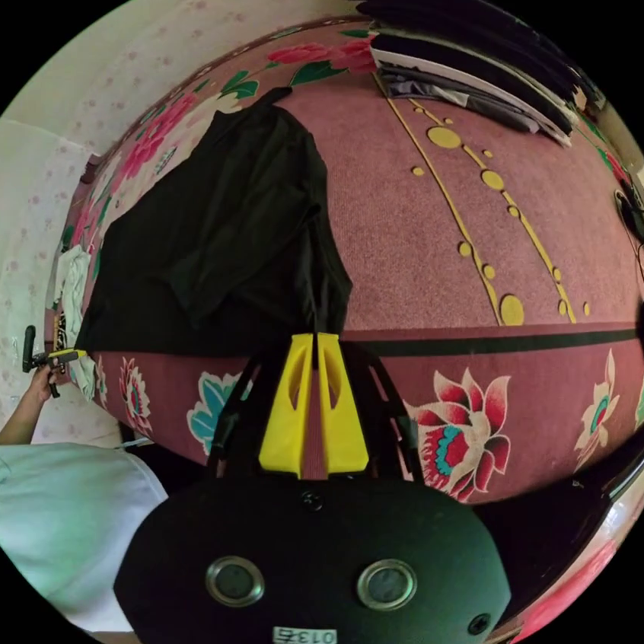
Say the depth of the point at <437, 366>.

Around 17.5 cm.

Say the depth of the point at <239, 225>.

Around 24.5 cm.

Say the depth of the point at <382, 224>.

Around 20.1 cm.

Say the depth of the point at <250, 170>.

Around 25.6 cm.

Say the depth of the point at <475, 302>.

Around 16.9 cm.

